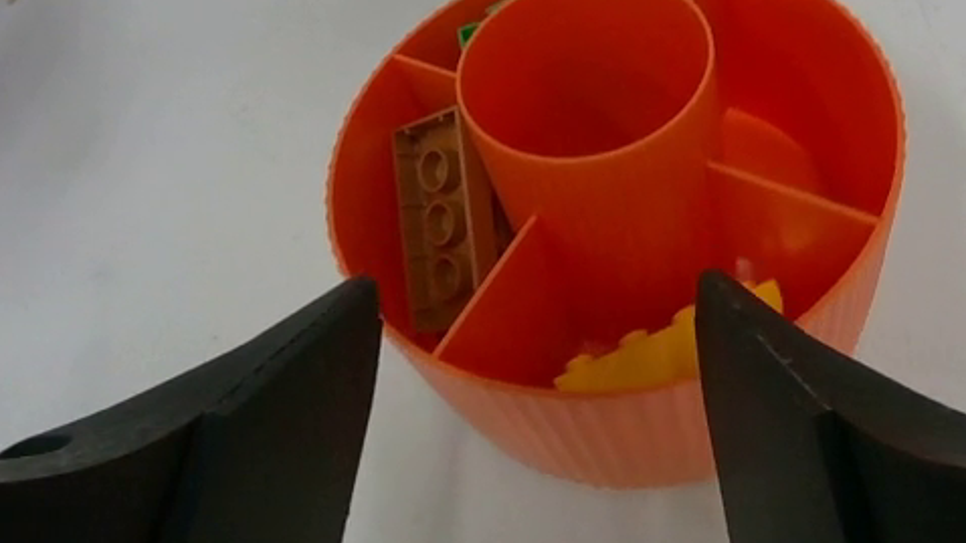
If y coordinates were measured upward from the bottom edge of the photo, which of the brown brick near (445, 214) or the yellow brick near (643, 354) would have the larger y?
the brown brick

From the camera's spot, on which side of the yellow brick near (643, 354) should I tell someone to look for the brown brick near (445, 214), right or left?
left

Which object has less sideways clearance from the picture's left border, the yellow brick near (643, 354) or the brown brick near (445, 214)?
the brown brick

